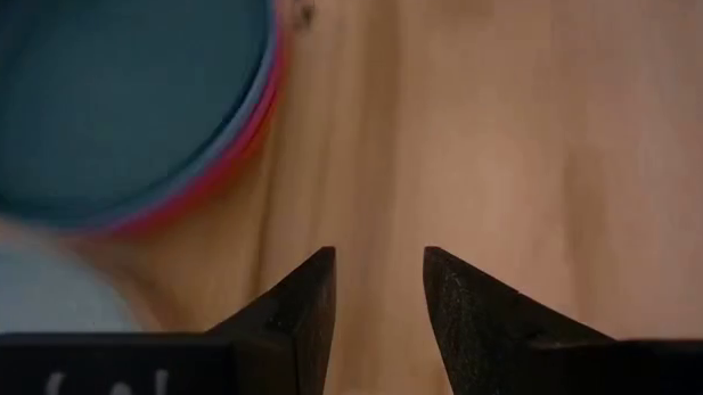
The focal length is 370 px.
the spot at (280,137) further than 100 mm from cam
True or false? true
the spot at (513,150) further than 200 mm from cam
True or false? true
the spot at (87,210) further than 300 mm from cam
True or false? false
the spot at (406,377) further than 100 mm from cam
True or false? true
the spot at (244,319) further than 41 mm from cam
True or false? true
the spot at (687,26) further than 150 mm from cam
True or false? true
